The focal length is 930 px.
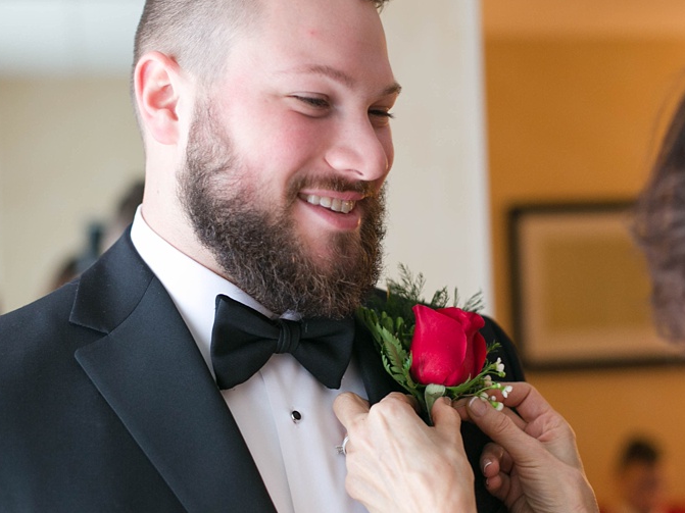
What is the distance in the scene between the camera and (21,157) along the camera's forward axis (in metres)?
2.63

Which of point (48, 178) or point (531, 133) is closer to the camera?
point (48, 178)

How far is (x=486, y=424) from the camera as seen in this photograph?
1.19m

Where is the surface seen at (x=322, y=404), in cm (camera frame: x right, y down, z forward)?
(-3, 20, 124)

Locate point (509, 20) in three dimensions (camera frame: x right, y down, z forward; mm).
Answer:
(909, -1281, 4993)

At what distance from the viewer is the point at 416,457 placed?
3.53ft

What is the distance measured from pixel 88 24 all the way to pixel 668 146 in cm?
204

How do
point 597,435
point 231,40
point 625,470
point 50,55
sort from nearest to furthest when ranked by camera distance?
point 231,40
point 50,55
point 625,470
point 597,435

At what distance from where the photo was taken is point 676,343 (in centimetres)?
97

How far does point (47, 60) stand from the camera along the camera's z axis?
2639mm

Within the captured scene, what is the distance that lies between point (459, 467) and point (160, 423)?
35 centimetres

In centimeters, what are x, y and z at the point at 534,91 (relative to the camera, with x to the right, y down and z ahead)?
(111, -96, 532)

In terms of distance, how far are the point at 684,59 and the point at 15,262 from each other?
4.21m

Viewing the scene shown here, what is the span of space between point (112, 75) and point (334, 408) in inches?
70.0

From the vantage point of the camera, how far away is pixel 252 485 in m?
1.07

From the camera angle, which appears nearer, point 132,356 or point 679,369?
point 132,356

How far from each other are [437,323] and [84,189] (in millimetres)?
1739

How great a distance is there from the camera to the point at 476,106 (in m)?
2.59

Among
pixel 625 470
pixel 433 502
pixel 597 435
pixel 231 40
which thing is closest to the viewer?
pixel 433 502

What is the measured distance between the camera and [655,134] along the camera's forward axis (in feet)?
3.15

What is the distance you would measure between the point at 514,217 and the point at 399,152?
282cm

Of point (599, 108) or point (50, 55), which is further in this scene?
point (599, 108)

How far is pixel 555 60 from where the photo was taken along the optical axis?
5334mm
